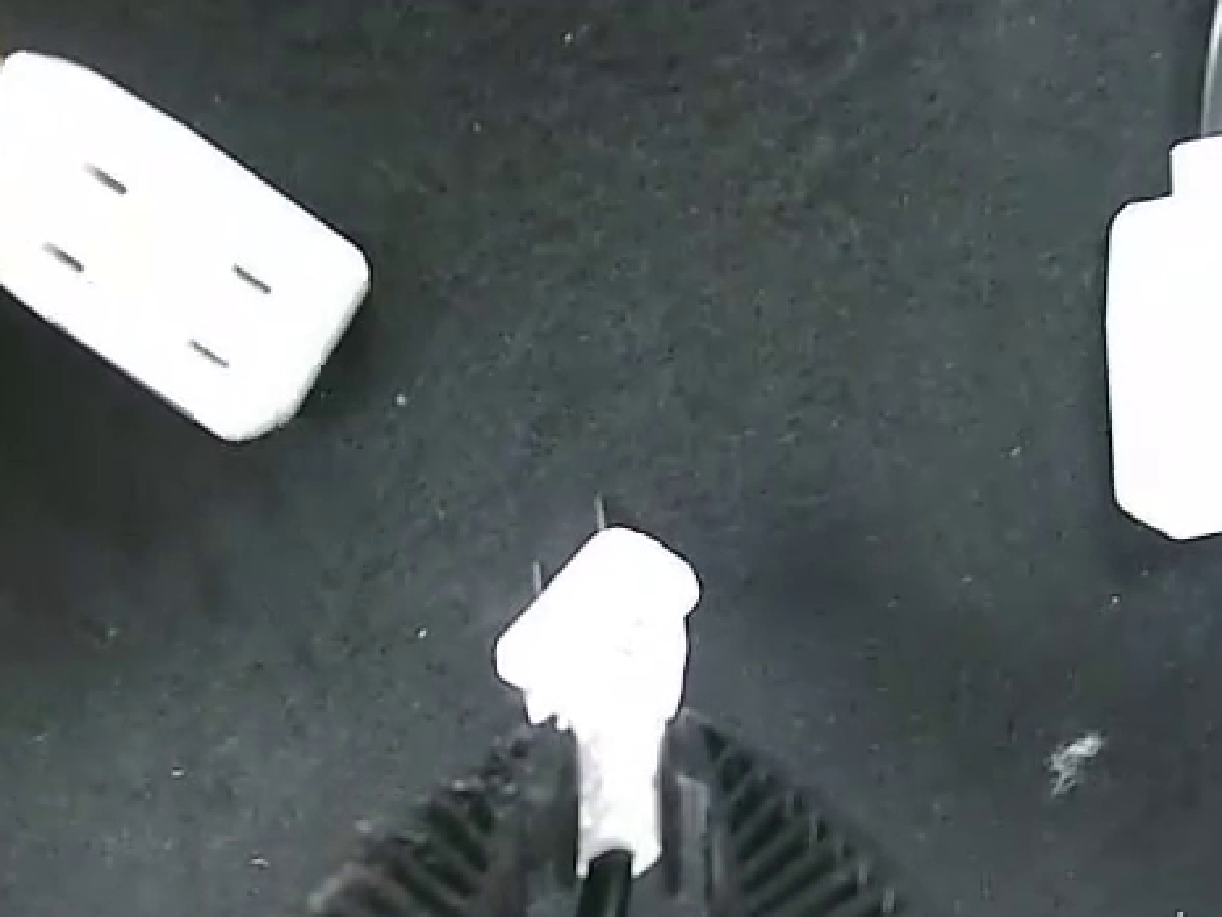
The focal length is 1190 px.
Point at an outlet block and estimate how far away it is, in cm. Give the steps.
Location: (148, 237)
Opposite edges: (74, 337), (210, 140)
Size in pixels = sqrt((210 - 74)**2 + (337 - 140)**2) = 239 px
True size ~ 3.2 cm
Depth = focal length * true size / size in pixels = 1190 * 3.2 / 239 = 15.9 cm
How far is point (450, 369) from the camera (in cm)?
18.3
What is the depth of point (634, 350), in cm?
18.4
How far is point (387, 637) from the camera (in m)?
0.197
